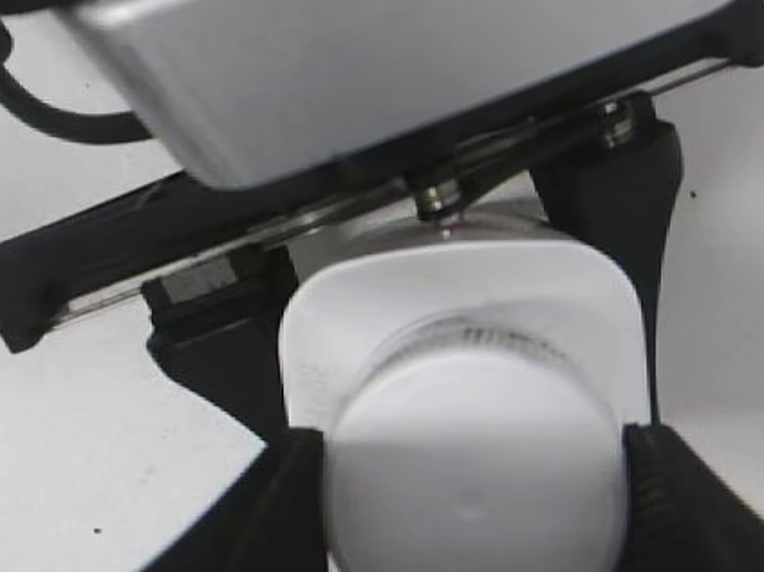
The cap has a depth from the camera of 109 mm.
